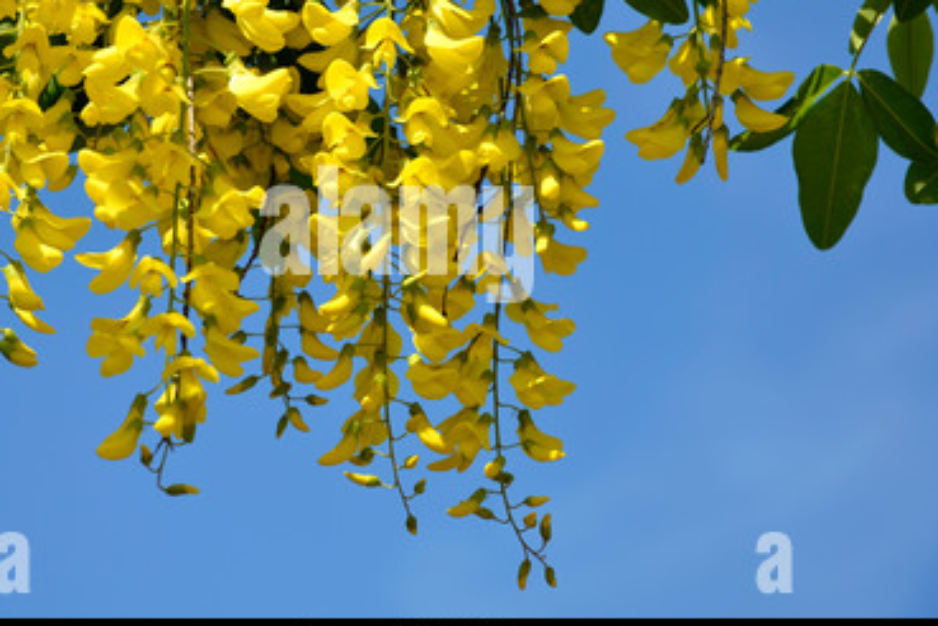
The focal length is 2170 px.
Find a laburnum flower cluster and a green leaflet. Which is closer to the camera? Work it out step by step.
Laburnum flower cluster: pixel (702, 77), depth: about 61.1 cm
Green leaflet: pixel (832, 164), depth: about 68.5 cm
Comparison: 61.1 < 68.5
Closer to the camera: laburnum flower cluster
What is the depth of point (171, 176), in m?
0.564
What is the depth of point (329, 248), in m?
0.572
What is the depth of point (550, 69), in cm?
60.4
